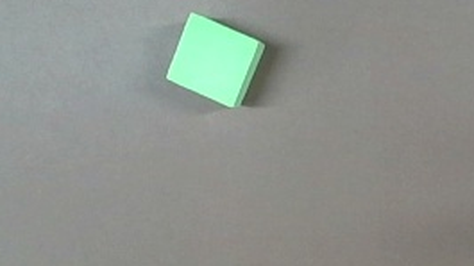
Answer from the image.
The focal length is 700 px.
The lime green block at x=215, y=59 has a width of 6.4 cm.
